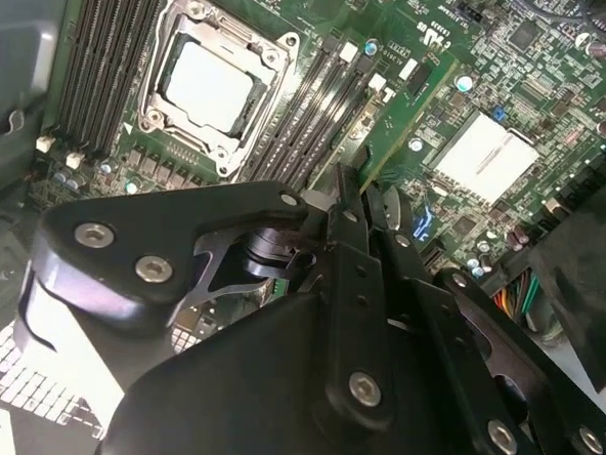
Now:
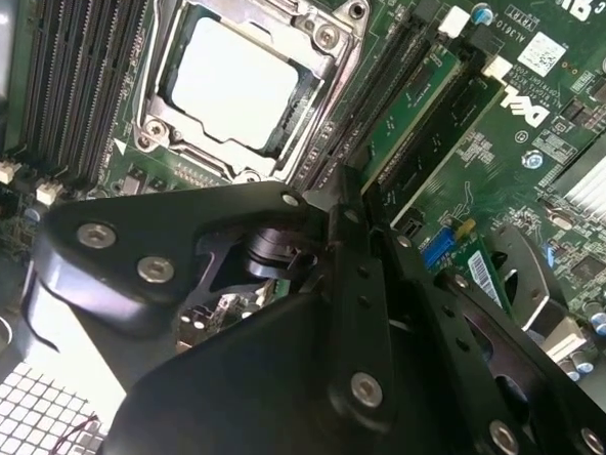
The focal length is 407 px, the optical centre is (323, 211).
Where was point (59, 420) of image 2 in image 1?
hidden
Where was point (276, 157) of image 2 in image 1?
[239, 138]
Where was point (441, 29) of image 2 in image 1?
[341, 56]
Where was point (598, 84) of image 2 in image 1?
[452, 94]
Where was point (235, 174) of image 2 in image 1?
[210, 150]
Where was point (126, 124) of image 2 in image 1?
[133, 112]
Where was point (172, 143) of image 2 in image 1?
[166, 127]
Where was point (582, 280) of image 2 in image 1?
[461, 235]
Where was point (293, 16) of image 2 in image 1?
[248, 43]
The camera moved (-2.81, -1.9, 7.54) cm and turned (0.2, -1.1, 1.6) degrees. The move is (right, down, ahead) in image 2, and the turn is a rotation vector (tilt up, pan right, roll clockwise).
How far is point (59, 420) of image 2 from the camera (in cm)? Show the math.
Match in image 1: hidden, so can't triangulate
Estimated depth ≈ 18.9 cm
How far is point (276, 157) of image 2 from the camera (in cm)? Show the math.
Match in image 1: (239, 138)
Lens distortion: small
Without the rotation = (239, 138) rotated by (-0.2, 1.1, -1.6) degrees = (245, 142)
Shift in x = 245 − 276 = -31 px
Pixels from centre = 245 − 323 = -78 px
Depth = (focal length × move right − pixels from centre × move ahead) ÷ shift = (407 × (-2.81) − (-78) × 7.54) ÷ (-31) = (-1143.67 − (-588.12)) ÷ (-31) = -555.55 ÷ (-31) = 17.9 cm
